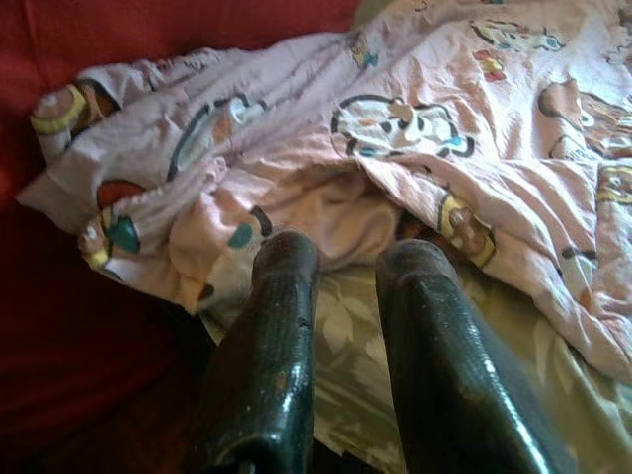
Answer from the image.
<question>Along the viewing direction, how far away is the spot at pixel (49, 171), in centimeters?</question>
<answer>41.2 cm</answer>
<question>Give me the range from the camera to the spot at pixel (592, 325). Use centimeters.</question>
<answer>34.8 cm</answer>
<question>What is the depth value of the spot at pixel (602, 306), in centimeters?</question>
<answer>36.2 cm</answer>
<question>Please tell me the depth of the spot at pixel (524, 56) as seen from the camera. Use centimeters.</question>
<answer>80.2 cm</answer>
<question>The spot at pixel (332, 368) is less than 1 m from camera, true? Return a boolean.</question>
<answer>true</answer>
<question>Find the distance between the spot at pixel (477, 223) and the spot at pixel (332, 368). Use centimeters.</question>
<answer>20.9 cm</answer>
